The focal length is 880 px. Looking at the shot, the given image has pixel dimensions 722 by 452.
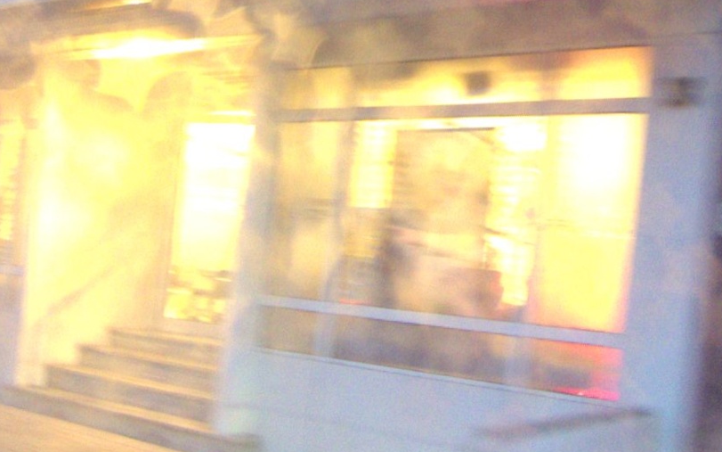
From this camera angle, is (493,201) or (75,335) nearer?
(493,201)

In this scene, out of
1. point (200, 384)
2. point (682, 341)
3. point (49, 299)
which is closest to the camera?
point (682, 341)

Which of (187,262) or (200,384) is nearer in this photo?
(200,384)

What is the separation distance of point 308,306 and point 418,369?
101 centimetres

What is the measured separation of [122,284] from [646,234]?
5105 millimetres

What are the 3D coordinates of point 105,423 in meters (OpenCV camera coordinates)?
(-2.07, 1.53, 6.91)

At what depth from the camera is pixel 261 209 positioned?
255 inches

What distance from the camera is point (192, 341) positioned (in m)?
8.14

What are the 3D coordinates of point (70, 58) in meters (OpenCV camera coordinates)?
(-2.47, -1.36, 7.51)

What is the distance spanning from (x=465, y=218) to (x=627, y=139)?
3.73 feet

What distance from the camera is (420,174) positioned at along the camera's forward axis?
6086 mm

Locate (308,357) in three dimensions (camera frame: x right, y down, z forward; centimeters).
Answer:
(-39, 91, 629)

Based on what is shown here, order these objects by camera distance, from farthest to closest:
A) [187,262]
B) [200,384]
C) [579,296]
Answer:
[187,262] → [200,384] → [579,296]

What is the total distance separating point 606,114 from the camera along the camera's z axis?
5350 mm

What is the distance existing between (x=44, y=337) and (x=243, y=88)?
109 inches

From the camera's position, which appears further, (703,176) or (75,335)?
(75,335)

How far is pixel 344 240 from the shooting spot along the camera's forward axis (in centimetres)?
627

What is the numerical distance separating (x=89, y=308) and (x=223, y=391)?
2.40m

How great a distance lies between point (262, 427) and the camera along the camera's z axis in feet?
21.0

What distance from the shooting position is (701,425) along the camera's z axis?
5.25m

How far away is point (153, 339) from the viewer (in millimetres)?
8095

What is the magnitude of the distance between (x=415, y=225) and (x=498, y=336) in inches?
39.1

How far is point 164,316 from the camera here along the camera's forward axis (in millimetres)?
8595
